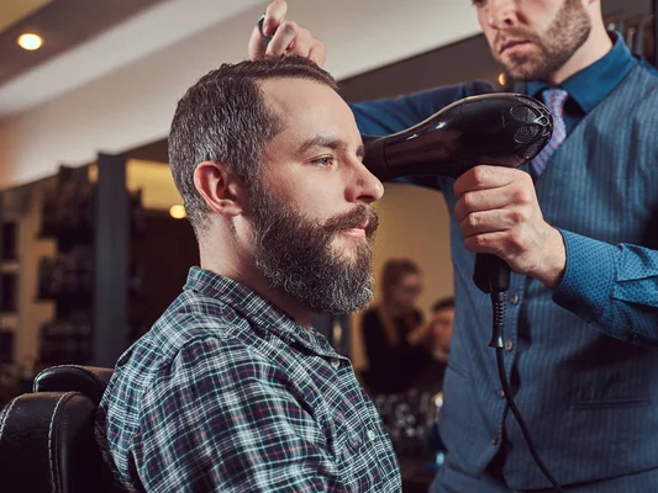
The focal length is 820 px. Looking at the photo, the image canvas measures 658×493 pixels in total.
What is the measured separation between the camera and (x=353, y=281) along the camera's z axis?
1209mm

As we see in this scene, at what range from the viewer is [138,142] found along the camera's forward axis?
233 inches

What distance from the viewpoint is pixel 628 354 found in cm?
139

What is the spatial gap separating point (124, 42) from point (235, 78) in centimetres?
491

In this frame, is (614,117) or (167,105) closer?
(614,117)

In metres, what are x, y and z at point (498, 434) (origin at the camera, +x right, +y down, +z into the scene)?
(0.30, 0.34, 1.46)

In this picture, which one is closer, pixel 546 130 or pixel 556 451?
pixel 546 130

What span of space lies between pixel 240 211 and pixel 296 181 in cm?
10

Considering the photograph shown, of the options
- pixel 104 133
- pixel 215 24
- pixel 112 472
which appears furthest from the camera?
pixel 104 133

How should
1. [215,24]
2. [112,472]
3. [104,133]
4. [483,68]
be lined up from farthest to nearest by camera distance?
[104,133], [215,24], [483,68], [112,472]

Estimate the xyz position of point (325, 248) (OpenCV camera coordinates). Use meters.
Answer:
(-0.01, 0.00, 1.19)

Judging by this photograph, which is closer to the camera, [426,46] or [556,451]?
[556,451]

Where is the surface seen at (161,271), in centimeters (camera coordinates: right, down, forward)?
(-113, 17, 553)

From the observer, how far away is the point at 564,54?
1541 millimetres

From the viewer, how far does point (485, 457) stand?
147 centimetres

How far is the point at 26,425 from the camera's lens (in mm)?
1061

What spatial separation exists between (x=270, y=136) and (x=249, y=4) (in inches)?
153

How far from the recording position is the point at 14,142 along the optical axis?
26.7 ft

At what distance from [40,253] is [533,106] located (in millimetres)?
9704

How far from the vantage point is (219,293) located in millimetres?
1154

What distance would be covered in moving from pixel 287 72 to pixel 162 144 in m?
4.42

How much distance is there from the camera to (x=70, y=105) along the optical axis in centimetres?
708

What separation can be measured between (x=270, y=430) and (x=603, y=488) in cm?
74
